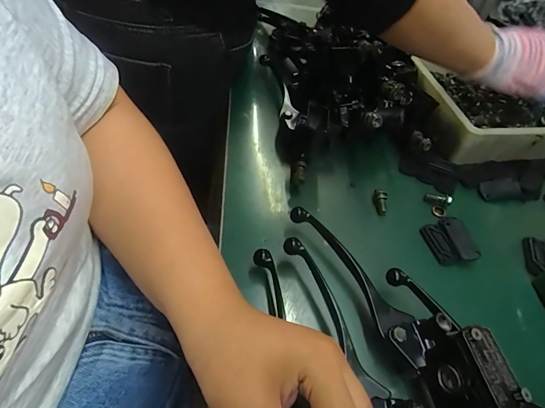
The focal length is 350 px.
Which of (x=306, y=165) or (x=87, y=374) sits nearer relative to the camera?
(x=87, y=374)

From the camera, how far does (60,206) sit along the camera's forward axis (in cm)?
17.8

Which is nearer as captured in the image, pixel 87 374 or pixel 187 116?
pixel 87 374

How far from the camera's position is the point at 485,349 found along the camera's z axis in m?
0.218

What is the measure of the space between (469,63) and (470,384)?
1.013 ft

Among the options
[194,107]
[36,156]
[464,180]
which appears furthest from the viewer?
[194,107]

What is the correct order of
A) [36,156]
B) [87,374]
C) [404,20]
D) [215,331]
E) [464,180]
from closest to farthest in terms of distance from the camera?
1. [36,156]
2. [215,331]
3. [87,374]
4. [404,20]
5. [464,180]

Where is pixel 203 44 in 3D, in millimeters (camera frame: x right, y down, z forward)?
(-82, -192, 428)

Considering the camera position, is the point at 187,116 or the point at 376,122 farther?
the point at 187,116

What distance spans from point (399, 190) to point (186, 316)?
0.963 feet

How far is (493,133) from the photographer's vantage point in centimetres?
38.0

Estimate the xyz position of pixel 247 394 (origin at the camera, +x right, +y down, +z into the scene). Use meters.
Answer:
(-0.012, 0.099, 0.182)

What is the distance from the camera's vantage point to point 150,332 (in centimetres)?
29.4

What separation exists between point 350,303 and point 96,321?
0.204 meters

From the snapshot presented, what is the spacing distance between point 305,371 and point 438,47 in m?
0.329

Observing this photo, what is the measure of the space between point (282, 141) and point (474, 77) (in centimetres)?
22.4

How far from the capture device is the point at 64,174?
18.2 centimetres

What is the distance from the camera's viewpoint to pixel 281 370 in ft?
0.592

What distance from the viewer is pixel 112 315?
276 millimetres

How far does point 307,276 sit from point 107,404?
17.7cm

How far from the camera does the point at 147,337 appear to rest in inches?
11.46

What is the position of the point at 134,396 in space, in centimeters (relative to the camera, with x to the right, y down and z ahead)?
(-10.3, 14.7, 27.3)

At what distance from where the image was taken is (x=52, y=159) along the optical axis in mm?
176
